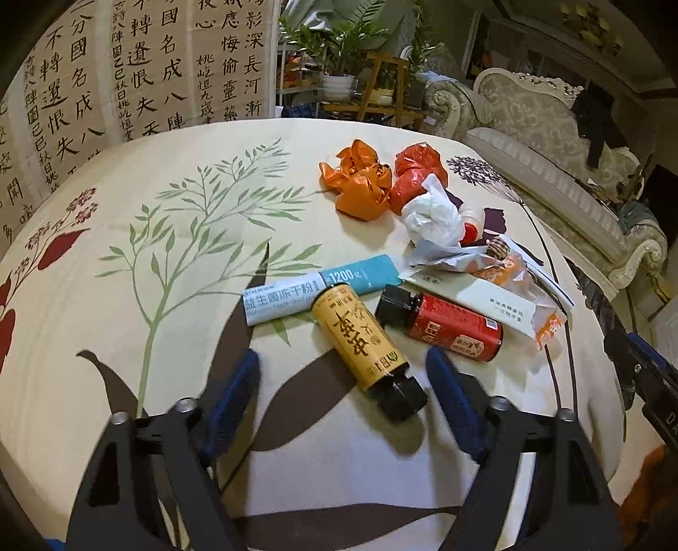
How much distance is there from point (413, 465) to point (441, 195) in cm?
16.1

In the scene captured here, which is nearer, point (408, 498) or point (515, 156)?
point (408, 498)

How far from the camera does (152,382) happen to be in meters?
0.101

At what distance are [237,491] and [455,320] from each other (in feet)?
0.430

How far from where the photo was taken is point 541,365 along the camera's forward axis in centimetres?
13.0

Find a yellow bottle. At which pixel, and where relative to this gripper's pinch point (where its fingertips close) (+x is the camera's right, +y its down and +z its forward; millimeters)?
(360, 336), offset (8, -12, -19)

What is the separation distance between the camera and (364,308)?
0.398 ft

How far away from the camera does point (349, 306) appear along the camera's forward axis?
0.391 ft

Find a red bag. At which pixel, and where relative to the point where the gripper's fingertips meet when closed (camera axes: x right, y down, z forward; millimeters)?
(418, 171), offset (66, -133, 73)

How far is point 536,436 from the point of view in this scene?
55mm

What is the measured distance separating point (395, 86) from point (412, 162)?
112.3cm

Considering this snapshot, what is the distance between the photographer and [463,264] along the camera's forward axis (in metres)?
0.141

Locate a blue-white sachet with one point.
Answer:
(318, 286)

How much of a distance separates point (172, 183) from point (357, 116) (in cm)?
110.2

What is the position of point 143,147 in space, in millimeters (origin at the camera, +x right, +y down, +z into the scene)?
(-330, -227, 290)

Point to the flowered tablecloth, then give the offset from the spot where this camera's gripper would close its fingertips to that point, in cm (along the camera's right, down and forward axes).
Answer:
[126,296], offset (-14.1, -2.7, -0.3)

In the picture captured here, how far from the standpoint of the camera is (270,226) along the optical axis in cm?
18.1

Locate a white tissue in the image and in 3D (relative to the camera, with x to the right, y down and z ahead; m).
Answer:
(432, 216), at (0.057, -0.044, 0.155)

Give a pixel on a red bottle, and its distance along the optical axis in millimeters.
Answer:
(456,328), 120 millimeters

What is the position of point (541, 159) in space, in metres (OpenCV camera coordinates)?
(1.208, -0.759, 1.087)

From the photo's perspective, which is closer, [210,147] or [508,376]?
[508,376]

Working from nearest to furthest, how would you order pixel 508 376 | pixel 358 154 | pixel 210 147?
pixel 508 376
pixel 358 154
pixel 210 147

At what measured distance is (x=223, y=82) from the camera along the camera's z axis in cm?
63.5
